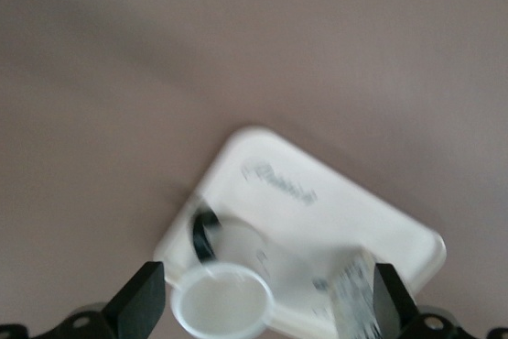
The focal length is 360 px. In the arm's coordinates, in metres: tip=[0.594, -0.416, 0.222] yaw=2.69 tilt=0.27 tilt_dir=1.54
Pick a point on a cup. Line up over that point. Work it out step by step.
Cup: pixel (220, 315)
Spot straight below the gripper: (257, 139)
Error right in the picture ≈ -0.048 m
Error up in the picture ≈ -0.163 m
Picture right, in the arm's axes = (cos(yaw), sin(yaw)) = (cos(2.69), sin(2.69)) = (-0.900, 0.436)
Picture up, in the arm's axes = (-sin(yaw), cos(yaw)) = (-0.436, -0.900)
Move = error right × picture right + error up × picture up = -0.048 × (-0.900, 0.436) + (-0.163) × (-0.436, -0.900) = (0.114, 0.126) m
Target = tip + move = (0.594, -0.416) + (0.114, 0.126) = (0.708, -0.290) m
Length of the move = √(0.114² + 0.126²) = 0.170 m
Lined up already (within 0.02 m)? 0.170 ≥ 0.02, so no
